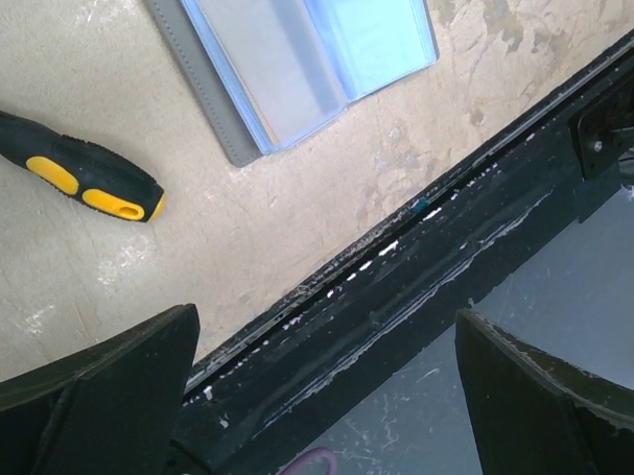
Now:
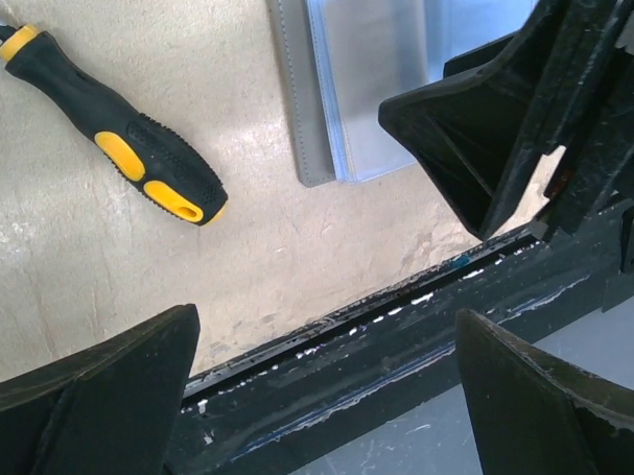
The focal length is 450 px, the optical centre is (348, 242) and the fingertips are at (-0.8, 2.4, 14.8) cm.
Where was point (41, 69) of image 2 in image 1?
out of view
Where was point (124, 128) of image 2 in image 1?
[49, 150]
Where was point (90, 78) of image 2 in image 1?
[9, 115]
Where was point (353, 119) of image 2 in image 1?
[260, 96]
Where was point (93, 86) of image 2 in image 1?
[13, 120]
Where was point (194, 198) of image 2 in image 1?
[131, 198]
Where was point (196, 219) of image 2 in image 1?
[139, 217]
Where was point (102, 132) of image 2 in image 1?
[31, 158]
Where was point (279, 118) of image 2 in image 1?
[194, 111]
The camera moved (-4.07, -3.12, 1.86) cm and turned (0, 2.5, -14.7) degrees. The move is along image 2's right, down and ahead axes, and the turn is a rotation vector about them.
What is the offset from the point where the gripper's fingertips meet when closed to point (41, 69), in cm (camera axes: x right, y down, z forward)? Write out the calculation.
Same point in image 1: out of view, so can't triangulate
Estimated depth ≈ 16.4 cm
Right of the camera ≈ -11.4 cm
Down from the camera ≈ -6.4 cm
Offset = (right, down, depth) − fingertips = (-11.4, -6.4, 16.4) − (-0.8, 2.4, 14.8) = (-10.6, -8.8, 1.6) cm
Between the fingers? no
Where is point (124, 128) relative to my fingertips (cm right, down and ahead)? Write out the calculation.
Same point in image 1: (49, 150)
Lens distortion: small
Without the rotation = (49, 150) rotated by (0, -2.5, 14.7) degrees = (55, 70)
Parallax in x = 55 − 124 = -69 px
Pixels from centre = 55 − 348 = -293 px
Depth = (focal length × move right − pixels from centre × move ahead) / parallax = (450 × (-4.07) − (-293) × 1.86) / (-69) = (-1831.5 − (-544.98)) / (-69) = -1286.52 / (-69) = 18.6 cm
Right of the camera = (x − centre x) × depth / focal length = (124 − 348) × 18.6 / 450 = -9.3 cm
Down from the camera = (y − centre y) × depth / focal length = (128 − 242) × 18.6 / 450 = -4.7 cm
Offset = (right, down, depth) − fingertips = (-9.3, -4.7, 18.6) − (-0.8, 2.4, 14.8) = (-8.5, -7.1, 3.8) cm
Between the fingers? no
